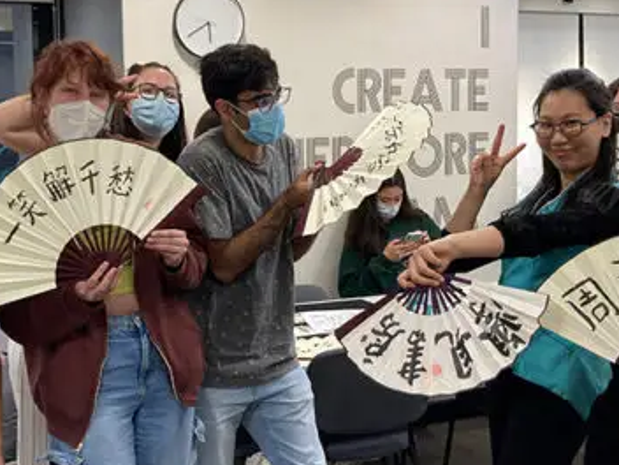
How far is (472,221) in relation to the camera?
7.97 feet

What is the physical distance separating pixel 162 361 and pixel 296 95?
11.2 feet

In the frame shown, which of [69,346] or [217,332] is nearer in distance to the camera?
[69,346]

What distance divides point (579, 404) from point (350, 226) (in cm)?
327

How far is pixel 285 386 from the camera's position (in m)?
2.83

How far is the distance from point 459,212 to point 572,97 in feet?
1.21

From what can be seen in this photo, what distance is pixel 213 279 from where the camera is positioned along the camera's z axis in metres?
2.68

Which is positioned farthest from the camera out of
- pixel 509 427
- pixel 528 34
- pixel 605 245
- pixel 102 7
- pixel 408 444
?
pixel 528 34

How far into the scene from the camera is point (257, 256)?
2639 mm

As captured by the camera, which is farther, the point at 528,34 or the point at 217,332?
the point at 528,34

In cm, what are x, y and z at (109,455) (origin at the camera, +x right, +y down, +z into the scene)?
(-45, 50, 232)

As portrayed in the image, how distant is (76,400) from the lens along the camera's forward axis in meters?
2.28

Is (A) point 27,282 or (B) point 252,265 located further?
(B) point 252,265

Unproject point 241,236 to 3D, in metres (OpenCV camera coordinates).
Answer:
(-0.17, 0.01, 2.60)

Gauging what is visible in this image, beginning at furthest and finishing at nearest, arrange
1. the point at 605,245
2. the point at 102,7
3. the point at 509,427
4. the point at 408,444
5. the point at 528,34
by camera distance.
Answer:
the point at 528,34
the point at 102,7
the point at 408,444
the point at 509,427
the point at 605,245

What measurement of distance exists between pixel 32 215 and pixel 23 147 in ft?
2.03

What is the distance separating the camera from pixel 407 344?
246 cm

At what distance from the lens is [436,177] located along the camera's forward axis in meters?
6.05

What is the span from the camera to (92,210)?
2.23 m

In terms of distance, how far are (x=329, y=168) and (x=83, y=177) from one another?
716 millimetres

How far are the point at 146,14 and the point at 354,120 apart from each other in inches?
52.6

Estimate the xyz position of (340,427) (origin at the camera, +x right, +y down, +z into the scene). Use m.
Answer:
(0.10, 0.64, 3.43)

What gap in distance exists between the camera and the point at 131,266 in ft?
7.73
